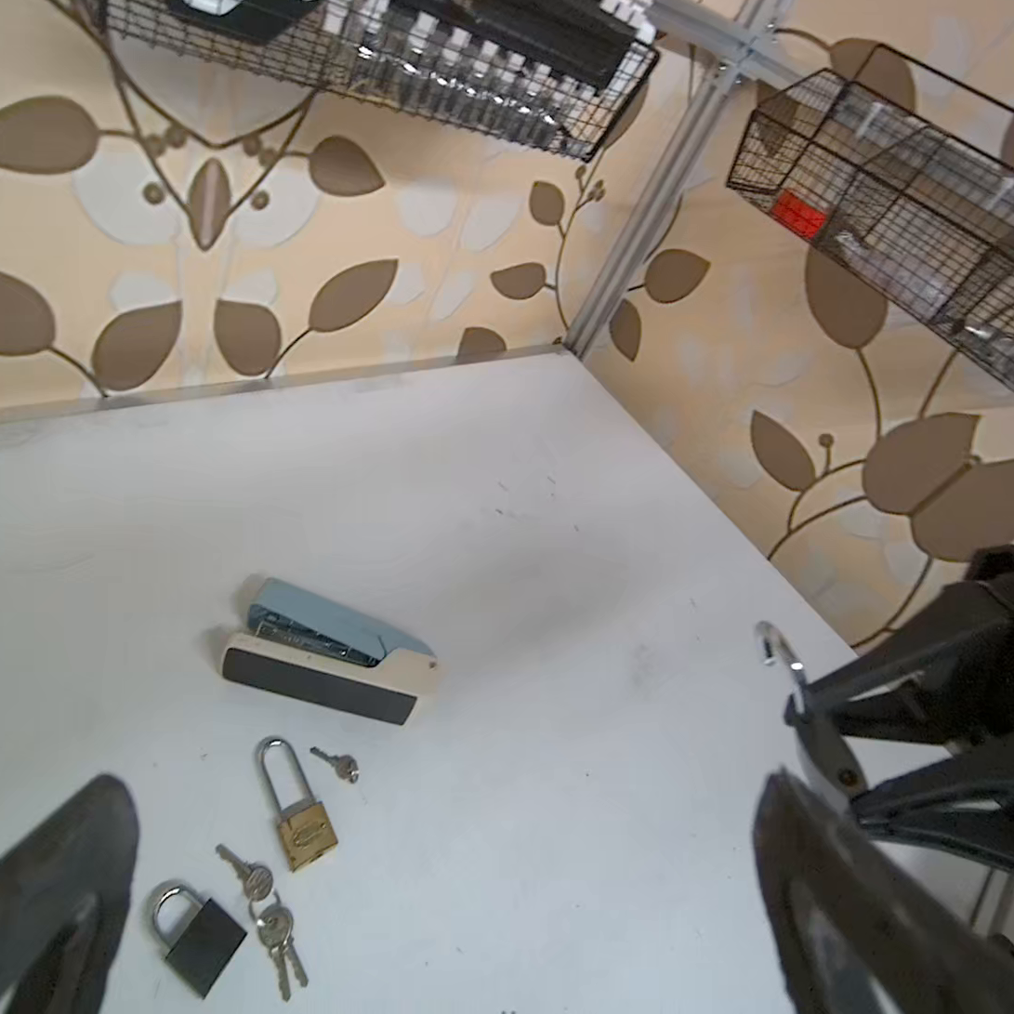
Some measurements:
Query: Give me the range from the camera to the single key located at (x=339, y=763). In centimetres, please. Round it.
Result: I'd say 43 centimetres.
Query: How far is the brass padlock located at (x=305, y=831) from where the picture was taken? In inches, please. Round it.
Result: Estimated at 15 inches.
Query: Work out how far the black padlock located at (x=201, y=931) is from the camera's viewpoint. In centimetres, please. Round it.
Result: Depth: 33 centimetres.
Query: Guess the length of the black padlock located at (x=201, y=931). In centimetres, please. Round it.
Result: around 5 centimetres
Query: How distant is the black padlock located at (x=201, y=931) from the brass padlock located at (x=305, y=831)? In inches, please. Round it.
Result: Straight line: 3 inches.
